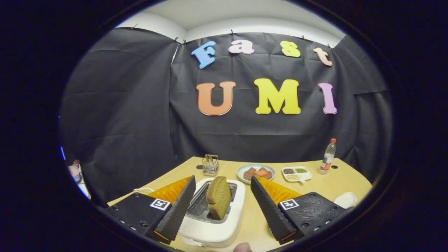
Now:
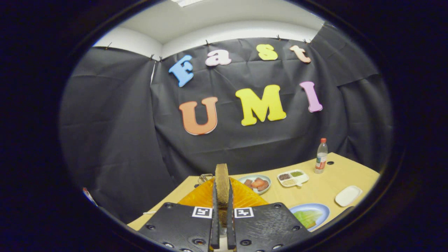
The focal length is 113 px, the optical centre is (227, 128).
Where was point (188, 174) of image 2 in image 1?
[192, 155]
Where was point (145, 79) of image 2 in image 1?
[167, 58]
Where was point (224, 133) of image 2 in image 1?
[236, 118]
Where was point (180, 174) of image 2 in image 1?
[185, 153]
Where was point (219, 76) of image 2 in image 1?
[241, 63]
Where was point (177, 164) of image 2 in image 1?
[184, 142]
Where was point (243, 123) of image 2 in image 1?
[257, 111]
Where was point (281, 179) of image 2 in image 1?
[286, 173]
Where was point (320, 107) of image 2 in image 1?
[334, 111]
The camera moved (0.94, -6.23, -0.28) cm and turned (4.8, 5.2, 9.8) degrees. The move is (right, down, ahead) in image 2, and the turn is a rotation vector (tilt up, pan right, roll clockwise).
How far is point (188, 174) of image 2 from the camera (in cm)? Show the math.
Same point in image 1: (192, 155)
Lens distortion: too large to triangulate
Depth by eye ≈ 87.6 cm
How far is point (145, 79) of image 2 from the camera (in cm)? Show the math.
Same point in image 1: (167, 58)
Lens distortion: too large to triangulate
Depth by eye ≈ 73.6 cm
